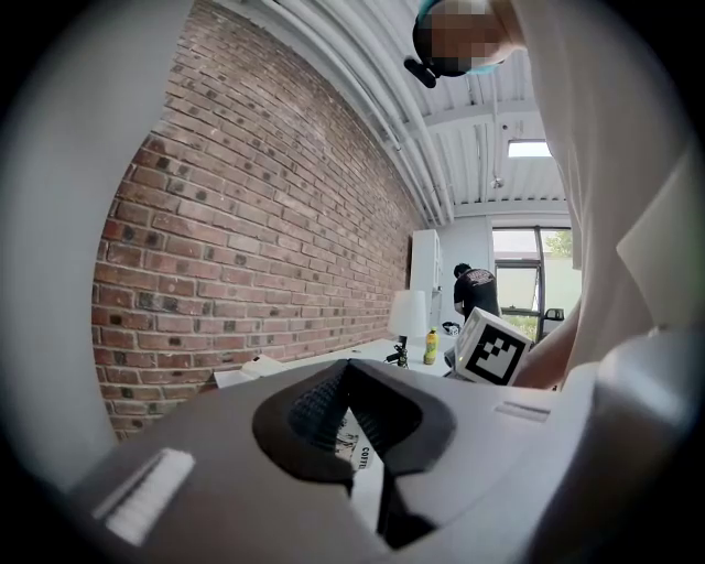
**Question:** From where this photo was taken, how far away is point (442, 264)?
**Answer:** About 2.482 m from the camera.

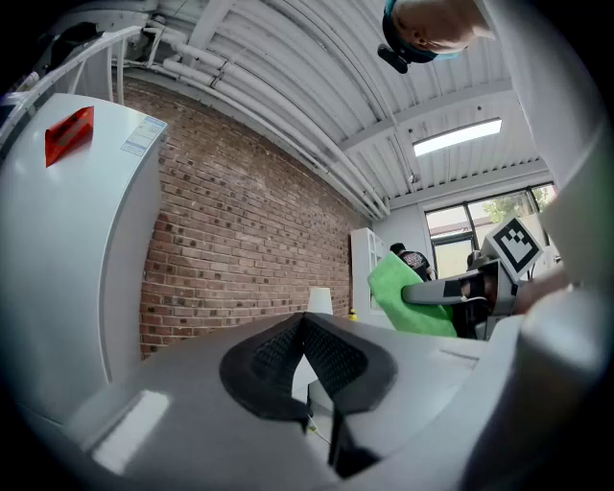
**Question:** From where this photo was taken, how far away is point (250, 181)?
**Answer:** About 1.132 m from the camera.

